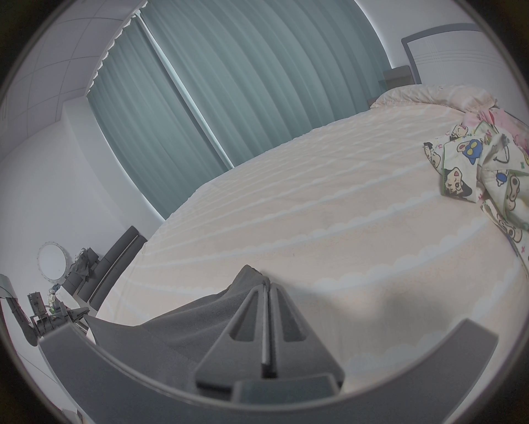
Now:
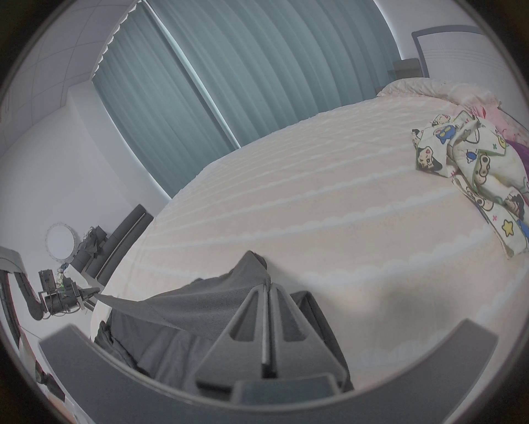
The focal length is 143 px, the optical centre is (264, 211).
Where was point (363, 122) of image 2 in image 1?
[364, 136]
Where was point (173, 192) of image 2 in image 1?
[166, 213]
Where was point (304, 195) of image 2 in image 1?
[310, 236]
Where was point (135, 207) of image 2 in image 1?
[128, 229]
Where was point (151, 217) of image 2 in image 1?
[144, 239]
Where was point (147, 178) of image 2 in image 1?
[140, 199]
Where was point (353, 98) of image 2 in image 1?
[346, 111]
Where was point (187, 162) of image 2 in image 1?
[180, 182]
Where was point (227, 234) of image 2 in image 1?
[216, 285]
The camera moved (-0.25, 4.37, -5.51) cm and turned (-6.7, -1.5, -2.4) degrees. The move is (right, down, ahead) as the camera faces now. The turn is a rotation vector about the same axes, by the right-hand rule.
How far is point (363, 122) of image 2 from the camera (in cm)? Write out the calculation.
Same point in image 1: (364, 136)
Lens distortion: too large to triangulate
Depth by eye: about 39.1 cm
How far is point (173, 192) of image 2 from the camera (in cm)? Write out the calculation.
Same point in image 1: (166, 213)
Lens distortion: too large to triangulate
Depth by eye: about 204.0 cm
